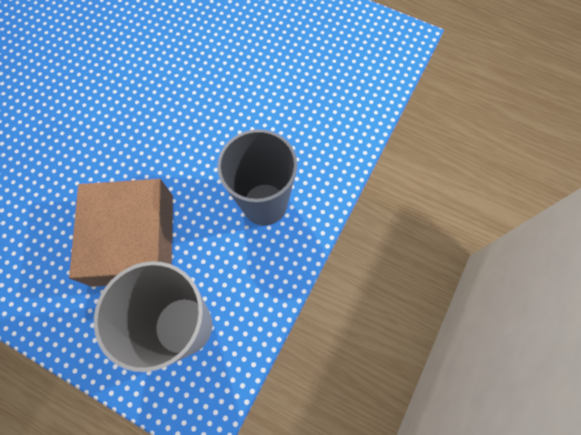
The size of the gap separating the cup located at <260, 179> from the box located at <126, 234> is 7.3 cm.
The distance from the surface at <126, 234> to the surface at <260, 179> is 15.2 cm.
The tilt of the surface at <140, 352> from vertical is 7°.
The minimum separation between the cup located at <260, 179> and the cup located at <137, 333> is 7.9 cm.
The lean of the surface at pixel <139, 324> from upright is 7°.
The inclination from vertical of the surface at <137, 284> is 7°.
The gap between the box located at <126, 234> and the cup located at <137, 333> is 1.4 cm.
